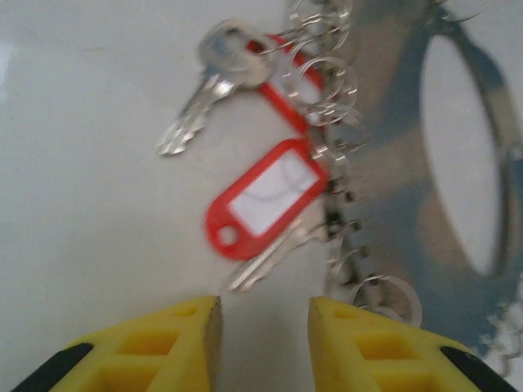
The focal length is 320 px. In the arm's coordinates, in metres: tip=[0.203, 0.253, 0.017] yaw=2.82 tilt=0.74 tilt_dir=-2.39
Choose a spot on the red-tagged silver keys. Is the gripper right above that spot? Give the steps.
Red-tagged silver keys: at (269, 196)
Going straight down, the gripper lands at: (256, 306)
Gap right in the image ≈ 0.004 m
Gap up in the image ≈ 0.035 m
Image right, in the arm's axes = (cos(yaw), sin(yaw)) = (cos(2.82), sin(2.82)) = (-0.949, 0.316)
Image up, in the arm's axes = (-sin(yaw), cos(yaw)) = (-0.316, -0.949)
Move = gap right × image right + gap up × image up = 0.004 × (-0.949, 0.316) + 0.035 × (-0.316, -0.949) = (-0.015, -0.032) m
Target = tip + move = (0.203, 0.253) + (-0.015, -0.032) = (0.188, 0.221) m
Length of the move = √((-0.015)² + (-0.032)²) = 0.035 m
Lined up (within 0.02 m)? 0.035 ≥ 0.02, so no
